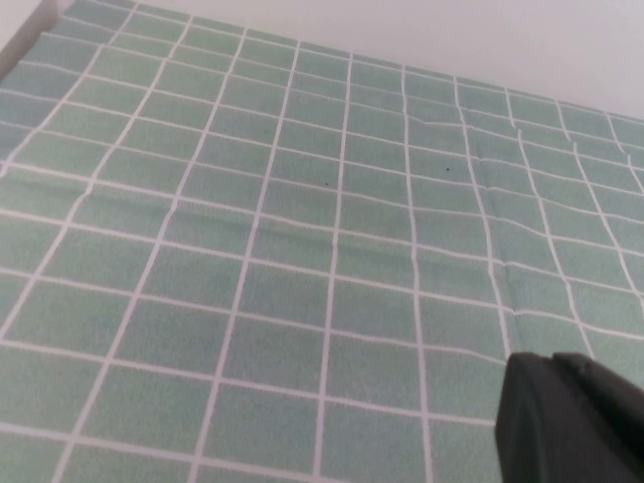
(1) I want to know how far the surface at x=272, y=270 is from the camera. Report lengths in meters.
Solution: 0.346 meters.
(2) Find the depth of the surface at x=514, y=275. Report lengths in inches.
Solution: 15.4 inches.
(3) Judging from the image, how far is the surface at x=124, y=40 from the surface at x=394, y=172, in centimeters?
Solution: 25.3 centimeters.
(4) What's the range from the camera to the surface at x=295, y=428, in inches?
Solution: 10.8 inches.
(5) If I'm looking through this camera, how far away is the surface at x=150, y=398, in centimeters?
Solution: 27.2 centimeters.
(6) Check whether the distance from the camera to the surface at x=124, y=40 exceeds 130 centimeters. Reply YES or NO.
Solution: NO.
